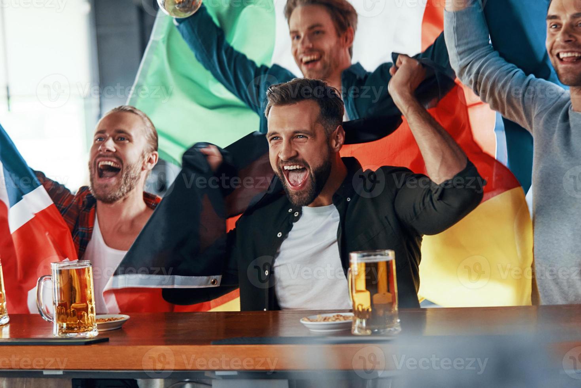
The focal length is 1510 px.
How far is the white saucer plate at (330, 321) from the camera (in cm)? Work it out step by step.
Opposite edges: (300, 322), (352, 319)
Actual span ~ 9.8 cm
Apparent span = sqrt((352 - 300)**2 + (322 - 319)**2) = 52 px
Distance = focal length * actual span / apparent span = 1510 * 9.8 / 52 = 284.6 cm
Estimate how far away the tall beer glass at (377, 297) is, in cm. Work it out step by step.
Opposite edges: (370, 251), (376, 334)
Actual span ~ 15.4 cm
Apparent span = sqrt((376 - 370)**2 + (334 - 251)**2) = 83 px
Distance = focal length * actual span / apparent span = 1510 * 15.4 / 83 = 280.2 cm
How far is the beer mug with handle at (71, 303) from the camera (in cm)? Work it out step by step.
Opposite edges: (67, 260), (67, 337)
Actual span ~ 14.6 cm
Apparent span = 337 - 260 = 77 px
Distance = focal length * actual span / apparent span = 1510 * 14.6 / 77 = 286.3 cm
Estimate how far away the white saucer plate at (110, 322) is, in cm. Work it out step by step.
Opposite edges: (95, 320), (130, 317)
Actual span ~ 6.8 cm
Apparent span = sqrt((130 - 95)**2 + (320 - 317)**2) = 35 px
Distance = focal length * actual span / apparent span = 1510 * 6.8 / 35 = 293.4 cm
